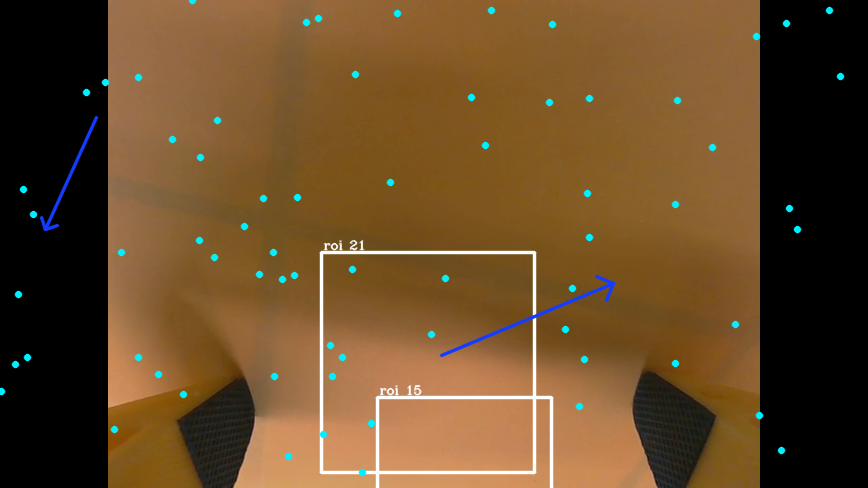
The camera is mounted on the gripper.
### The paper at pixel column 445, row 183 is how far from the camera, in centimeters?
7.0 cm

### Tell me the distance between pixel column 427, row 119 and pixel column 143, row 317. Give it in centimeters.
7.2 cm

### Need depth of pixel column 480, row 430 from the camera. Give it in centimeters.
10.1 cm

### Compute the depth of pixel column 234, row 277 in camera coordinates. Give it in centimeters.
7.9 cm

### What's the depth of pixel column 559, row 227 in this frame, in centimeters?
7.4 cm

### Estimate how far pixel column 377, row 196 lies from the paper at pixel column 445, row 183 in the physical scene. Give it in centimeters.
1.2 cm

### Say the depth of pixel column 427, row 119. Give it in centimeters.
6.5 cm

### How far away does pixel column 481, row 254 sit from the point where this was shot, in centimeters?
7.7 cm

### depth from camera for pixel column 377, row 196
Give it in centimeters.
7.1 cm

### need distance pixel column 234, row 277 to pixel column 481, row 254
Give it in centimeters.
4.9 cm

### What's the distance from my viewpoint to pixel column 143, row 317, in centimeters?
8.4 cm

